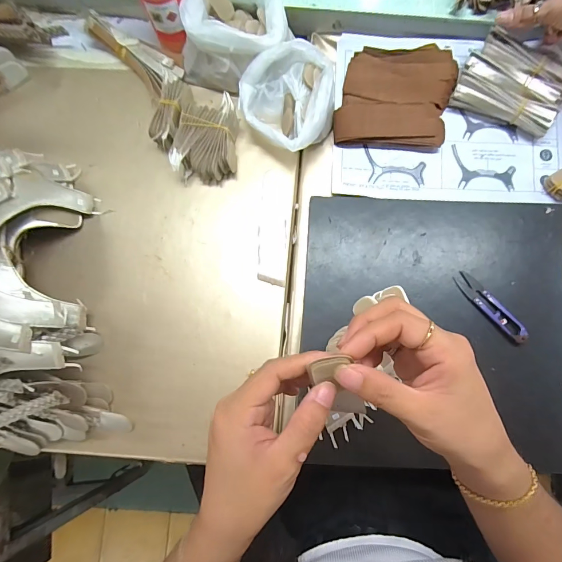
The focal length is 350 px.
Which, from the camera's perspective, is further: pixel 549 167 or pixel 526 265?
pixel 549 167

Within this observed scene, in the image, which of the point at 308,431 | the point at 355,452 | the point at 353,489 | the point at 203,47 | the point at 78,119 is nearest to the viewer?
the point at 308,431

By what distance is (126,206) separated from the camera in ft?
1.53

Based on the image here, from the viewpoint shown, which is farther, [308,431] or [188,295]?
[188,295]

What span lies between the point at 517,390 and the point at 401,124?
33.9cm

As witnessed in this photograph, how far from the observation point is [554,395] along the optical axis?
0.33m

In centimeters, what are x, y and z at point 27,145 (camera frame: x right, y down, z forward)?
(-29.2, -15.3, 47.2)

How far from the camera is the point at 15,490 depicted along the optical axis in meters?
0.68

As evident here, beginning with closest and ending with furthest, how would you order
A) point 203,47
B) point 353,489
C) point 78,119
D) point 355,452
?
1. point 355,452
2. point 353,489
3. point 203,47
4. point 78,119

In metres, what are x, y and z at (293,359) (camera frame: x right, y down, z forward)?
(0.009, 0.050, 0.210)

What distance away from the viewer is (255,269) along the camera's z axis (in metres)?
0.43

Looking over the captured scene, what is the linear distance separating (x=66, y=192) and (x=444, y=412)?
1.521 feet

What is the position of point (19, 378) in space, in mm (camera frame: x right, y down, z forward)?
(-252, 99, 368)

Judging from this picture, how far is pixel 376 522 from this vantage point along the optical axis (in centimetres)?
34.6

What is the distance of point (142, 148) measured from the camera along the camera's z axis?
1.573ft

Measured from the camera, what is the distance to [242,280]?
0.42 m

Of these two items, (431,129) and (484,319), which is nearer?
(484,319)

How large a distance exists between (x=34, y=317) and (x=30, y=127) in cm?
25.1

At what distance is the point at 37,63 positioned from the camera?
0.51 meters

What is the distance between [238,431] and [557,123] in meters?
0.52

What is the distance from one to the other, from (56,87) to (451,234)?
1.735 ft

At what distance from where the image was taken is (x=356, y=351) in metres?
0.20

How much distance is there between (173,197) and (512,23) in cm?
44.5
